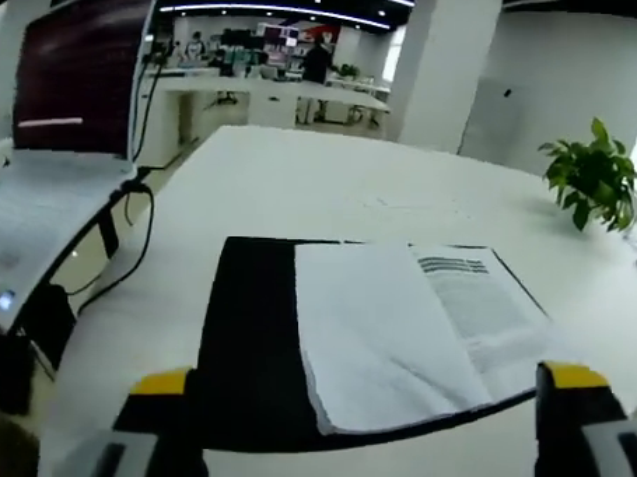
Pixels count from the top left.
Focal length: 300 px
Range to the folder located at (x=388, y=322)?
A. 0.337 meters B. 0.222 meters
A.
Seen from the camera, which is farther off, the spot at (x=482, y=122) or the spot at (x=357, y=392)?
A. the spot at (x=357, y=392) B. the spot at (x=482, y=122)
B.
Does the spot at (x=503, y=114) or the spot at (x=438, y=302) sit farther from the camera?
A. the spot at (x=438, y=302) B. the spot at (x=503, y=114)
B.
